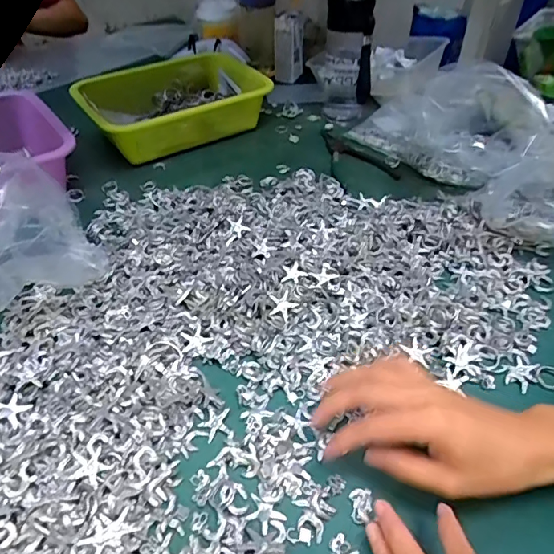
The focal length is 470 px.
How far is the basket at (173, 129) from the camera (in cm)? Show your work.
Edges: (97, 125), (271, 80)
True size ~ 28.4 cm
Size in pixels = sqrt((271 - 97)**2 + (125 - 80)**2) = 180 px
Distance from the camera = focal length * true size / size in pixels = 470 * 28.4 / 180 = 74.2 cm
